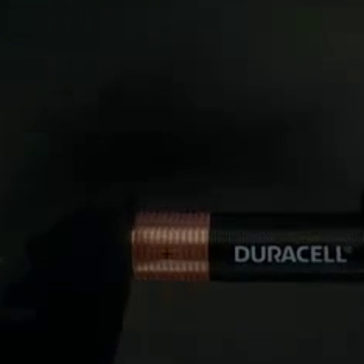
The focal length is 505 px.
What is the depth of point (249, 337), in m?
0.18
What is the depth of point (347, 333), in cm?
18.3
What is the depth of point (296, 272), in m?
0.10
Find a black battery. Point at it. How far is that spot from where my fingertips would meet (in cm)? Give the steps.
Where the fingertips would meet: at (248, 206), depth ≈ 11.0 cm
Black battery: at (252, 255), depth ≈ 10.1 cm
Forward = object depth - fingertip depth = 10.1 - 11.0 = -0.9 cm
Right of the fingertips ≈ 0.0 cm
Down from the fingertips ≈ 0.9 cm
Total distance = sqrt(forward^2 + right^2 + down^2) = sqrt((-0.9)^2 + 0.0^2 + 0.9^2) = 1.3 cm
